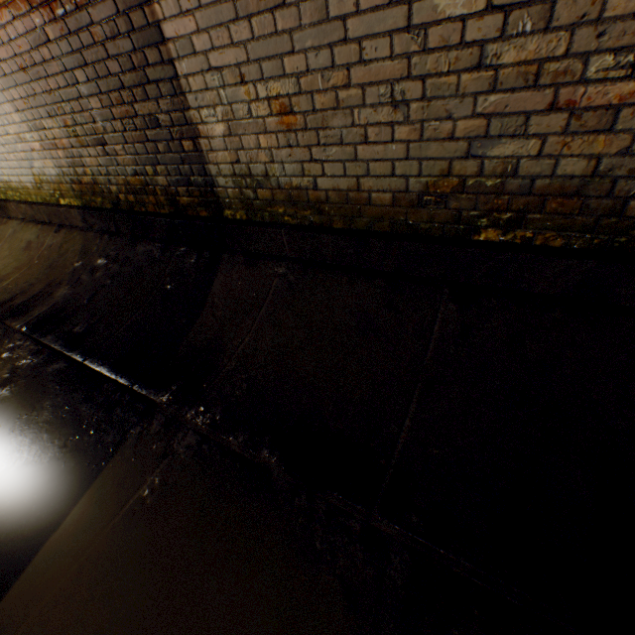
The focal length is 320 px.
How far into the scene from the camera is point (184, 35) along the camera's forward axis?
194 cm

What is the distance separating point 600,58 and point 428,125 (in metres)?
0.66

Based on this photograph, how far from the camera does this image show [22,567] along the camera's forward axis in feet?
5.28

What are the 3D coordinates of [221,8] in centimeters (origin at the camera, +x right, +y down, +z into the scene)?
(-53, -170, 175)

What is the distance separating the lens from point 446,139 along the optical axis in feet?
5.36

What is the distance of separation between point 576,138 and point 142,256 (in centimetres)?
352

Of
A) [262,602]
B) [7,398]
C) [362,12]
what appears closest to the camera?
[262,602]

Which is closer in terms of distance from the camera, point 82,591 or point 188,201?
point 82,591

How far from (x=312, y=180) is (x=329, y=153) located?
0.23 meters

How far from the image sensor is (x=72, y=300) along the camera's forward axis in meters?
3.31

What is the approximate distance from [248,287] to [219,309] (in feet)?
0.97

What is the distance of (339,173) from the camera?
80.1 inches

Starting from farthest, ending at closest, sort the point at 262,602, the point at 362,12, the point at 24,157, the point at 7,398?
the point at 24,157, the point at 7,398, the point at 362,12, the point at 262,602

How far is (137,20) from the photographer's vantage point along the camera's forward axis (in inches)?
79.7

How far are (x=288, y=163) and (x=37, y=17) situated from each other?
2272 mm

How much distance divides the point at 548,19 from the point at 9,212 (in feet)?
22.8

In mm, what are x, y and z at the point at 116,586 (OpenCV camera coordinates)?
(-936, 1255, 1479)

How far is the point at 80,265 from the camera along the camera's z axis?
3680 mm

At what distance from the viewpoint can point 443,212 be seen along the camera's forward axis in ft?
6.18

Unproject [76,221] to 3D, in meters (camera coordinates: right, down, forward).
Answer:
(-3.09, -1.23, 4.08)

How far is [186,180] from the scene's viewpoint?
277 cm

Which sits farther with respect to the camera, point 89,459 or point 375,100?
point 89,459

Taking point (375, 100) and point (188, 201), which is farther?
point (188, 201)
